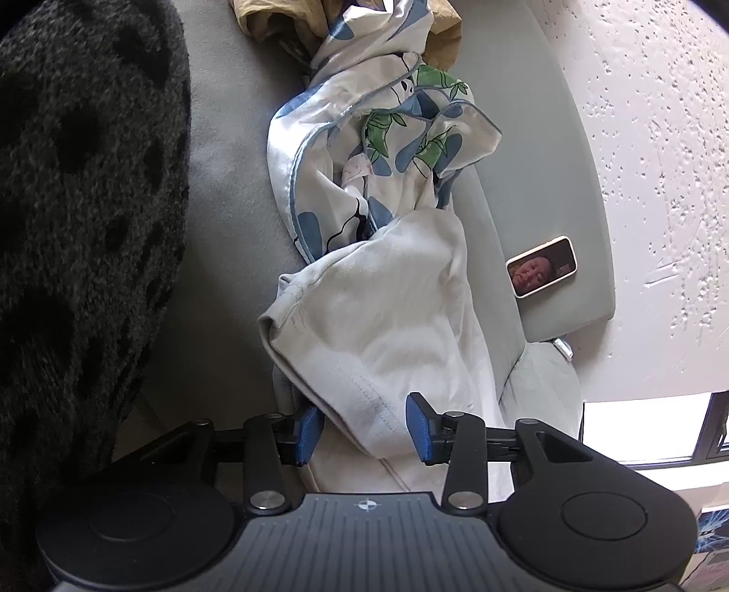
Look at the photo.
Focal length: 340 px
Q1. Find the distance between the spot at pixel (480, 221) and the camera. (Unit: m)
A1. 0.524 m.

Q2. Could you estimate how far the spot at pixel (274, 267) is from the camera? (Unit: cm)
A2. 16.9 cm.

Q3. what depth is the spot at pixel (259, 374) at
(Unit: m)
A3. 0.161 m.

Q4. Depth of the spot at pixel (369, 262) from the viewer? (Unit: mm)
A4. 193 mm.

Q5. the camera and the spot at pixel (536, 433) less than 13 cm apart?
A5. Yep.

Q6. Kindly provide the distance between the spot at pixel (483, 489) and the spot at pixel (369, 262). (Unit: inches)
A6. 5.9 in.

